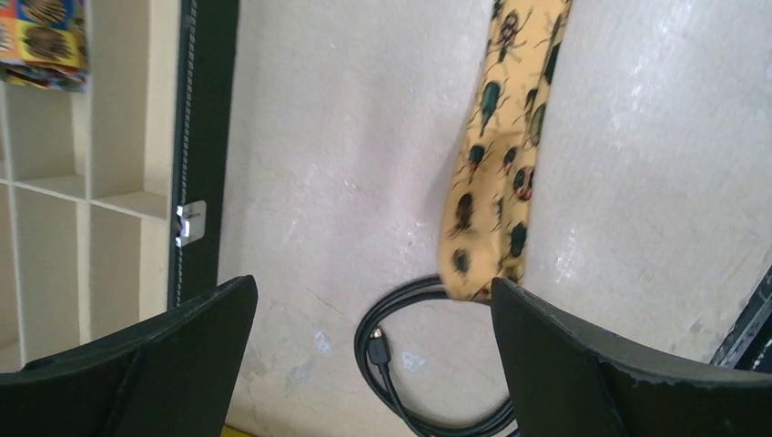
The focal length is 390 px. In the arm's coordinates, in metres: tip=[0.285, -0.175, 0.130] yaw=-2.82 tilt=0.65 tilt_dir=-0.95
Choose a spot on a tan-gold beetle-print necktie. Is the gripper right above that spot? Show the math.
Tan-gold beetle-print necktie: pixel (483, 228)
Where the gripper would land: (418, 218)
Error right in the picture ≈ 0.041 m
Error up in the picture ≈ 0.007 m, ignoring height (the point only appears below the landing spot because of the viewpoint)
Picture right, in the arm's axes = (cos(yaw), sin(yaw)) = (cos(-2.82), sin(-2.82)) = (-0.949, -0.316)
Picture up, in the arm's axes = (-sin(yaw), cos(yaw)) = (0.316, -0.949)
Move = error right * picture right + error up * picture up = 0.041 * (-0.949, -0.316) + 0.007 * (0.316, -0.949) = (-0.037, -0.020) m
New position = tip + move = (0.285, -0.175) + (-0.037, -0.020) = (0.248, -0.195) m
Length of the move = sqrt((-0.037)^2 + (-0.020)^2) = 0.042 m
Lined up (within 0.02 m)? 0.042 >= 0.02, so no
